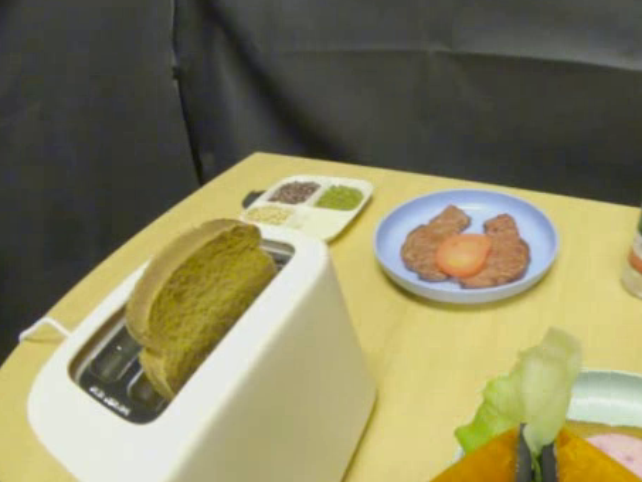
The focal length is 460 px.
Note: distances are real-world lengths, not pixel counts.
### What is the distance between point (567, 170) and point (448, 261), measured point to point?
Roughly 14.4 inches

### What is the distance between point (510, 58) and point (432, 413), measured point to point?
Roughly 23.1 inches

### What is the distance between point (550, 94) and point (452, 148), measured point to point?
Roughly 7.8 inches

